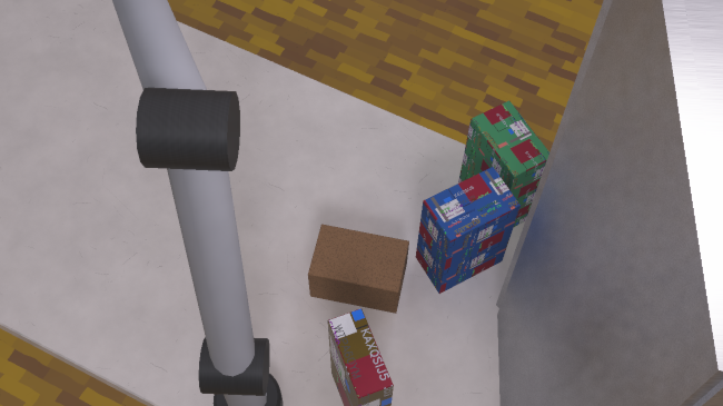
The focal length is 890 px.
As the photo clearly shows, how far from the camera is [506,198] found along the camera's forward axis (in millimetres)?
1022

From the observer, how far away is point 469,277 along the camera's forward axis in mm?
1136

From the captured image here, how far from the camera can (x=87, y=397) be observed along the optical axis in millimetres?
1865

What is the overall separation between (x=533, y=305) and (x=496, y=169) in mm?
248

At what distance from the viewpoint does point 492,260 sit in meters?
1.127

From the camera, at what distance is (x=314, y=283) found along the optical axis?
1.085 metres

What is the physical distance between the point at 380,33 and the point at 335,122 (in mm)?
1137

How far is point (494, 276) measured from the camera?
1.140 m

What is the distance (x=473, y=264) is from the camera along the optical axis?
3.610 ft

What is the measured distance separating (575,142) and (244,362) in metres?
0.396

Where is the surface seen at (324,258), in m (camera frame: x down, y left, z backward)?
(0.067, 0.045, -1.076)

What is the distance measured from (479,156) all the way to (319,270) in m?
0.242

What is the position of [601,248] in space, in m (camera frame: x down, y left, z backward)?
(0.032, -0.166, -0.613)

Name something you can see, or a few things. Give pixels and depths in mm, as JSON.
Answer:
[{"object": "box", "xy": [506, 152], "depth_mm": 1048}]

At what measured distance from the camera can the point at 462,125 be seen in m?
2.200
